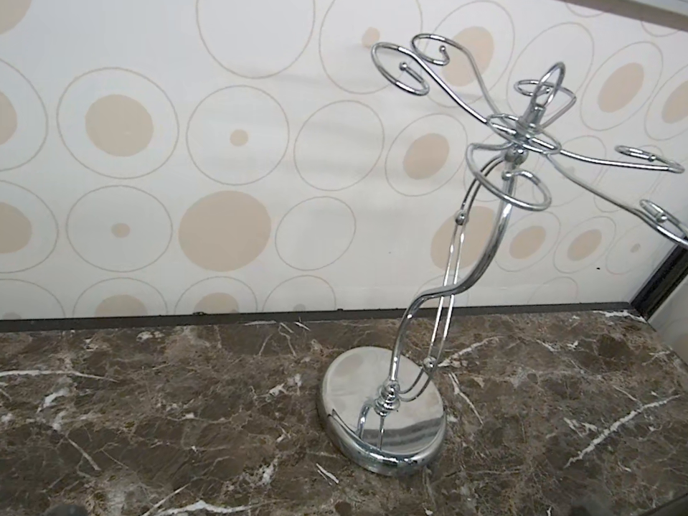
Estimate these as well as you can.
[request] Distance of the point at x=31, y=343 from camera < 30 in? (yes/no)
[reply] yes
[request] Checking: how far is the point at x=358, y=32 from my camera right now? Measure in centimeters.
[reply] Approximately 45.7 cm.
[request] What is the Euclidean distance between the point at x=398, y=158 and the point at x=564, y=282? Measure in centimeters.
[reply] Roughly 41.7 cm.
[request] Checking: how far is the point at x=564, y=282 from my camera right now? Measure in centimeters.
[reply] 81.2 cm or so.
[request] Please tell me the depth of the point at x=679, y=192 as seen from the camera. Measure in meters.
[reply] About 0.755 m.
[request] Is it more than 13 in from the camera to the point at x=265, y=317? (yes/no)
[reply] yes
